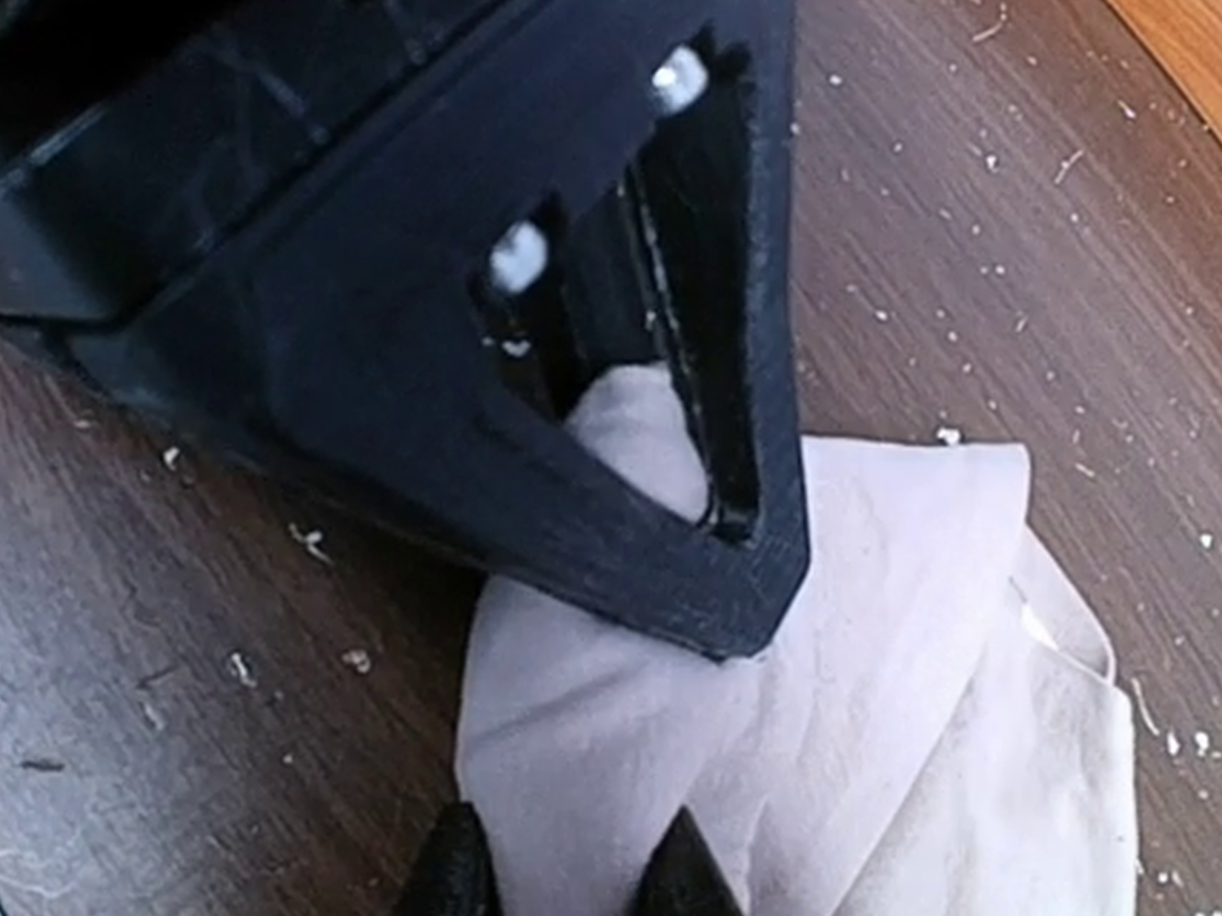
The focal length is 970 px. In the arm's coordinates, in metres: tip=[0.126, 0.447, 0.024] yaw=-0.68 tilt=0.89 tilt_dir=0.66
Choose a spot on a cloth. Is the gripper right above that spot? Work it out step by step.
Cloth: pixel (902, 782)
Where the gripper would land: (567, 847)
Error right in the image ≈ 0.045 m
Error up in the image ≈ 0.004 m
Image right, in the arm's axes = (cos(yaw), sin(yaw)) = (cos(-0.68), sin(-0.68)) = (0.778, -0.629)
Image up, in the arm's axes = (-sin(yaw), cos(yaw)) = (0.629, 0.778)
Move = error right * image right + error up * image up = 0.045 * (0.778, -0.629) + 0.004 * (0.629, 0.778) = (0.038, -0.025) m
Target = tip + move = (0.126, 0.447) + (0.038, -0.025) = (0.164, 0.422) m
Distance to move = sqrt(0.038^2 + (-0.025)^2) = 0.045 m
Lined up (within 0.02 m)? 0.045 >= 0.02, so no
